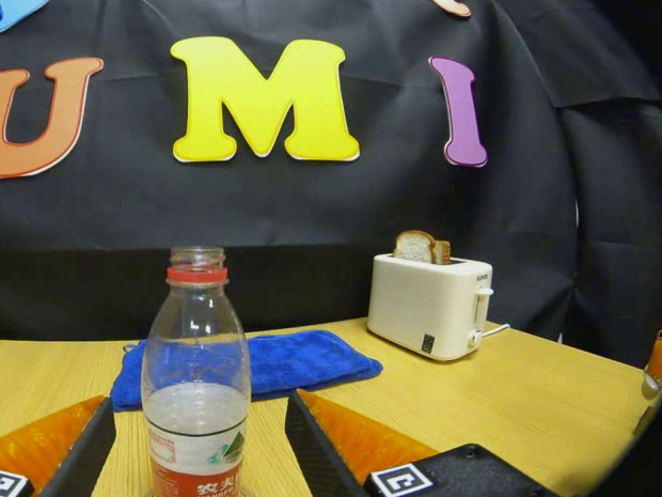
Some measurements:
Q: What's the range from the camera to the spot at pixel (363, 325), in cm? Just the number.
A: 64.1
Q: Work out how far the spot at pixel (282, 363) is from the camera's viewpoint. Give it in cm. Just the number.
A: 41.1
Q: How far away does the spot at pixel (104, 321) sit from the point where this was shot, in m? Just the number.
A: 0.453
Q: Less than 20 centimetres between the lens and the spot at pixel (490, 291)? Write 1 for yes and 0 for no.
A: 0
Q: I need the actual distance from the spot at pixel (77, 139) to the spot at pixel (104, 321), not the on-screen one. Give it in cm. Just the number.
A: 35.7
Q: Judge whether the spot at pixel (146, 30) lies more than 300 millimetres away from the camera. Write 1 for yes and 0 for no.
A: 1
